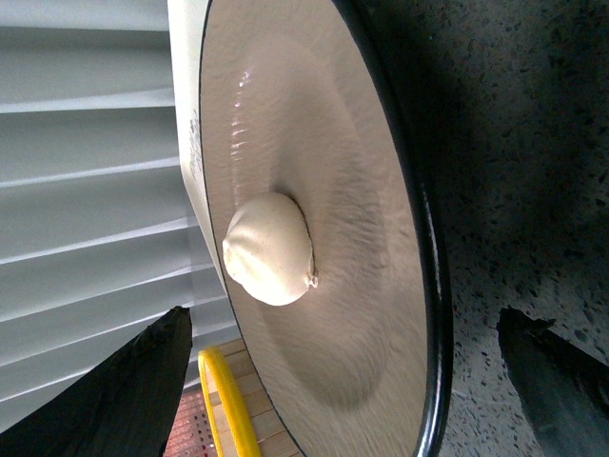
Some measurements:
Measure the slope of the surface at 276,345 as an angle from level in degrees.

30

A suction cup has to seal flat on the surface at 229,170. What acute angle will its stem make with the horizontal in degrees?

59

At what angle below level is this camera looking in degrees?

24

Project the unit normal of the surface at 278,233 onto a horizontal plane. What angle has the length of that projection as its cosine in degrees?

8

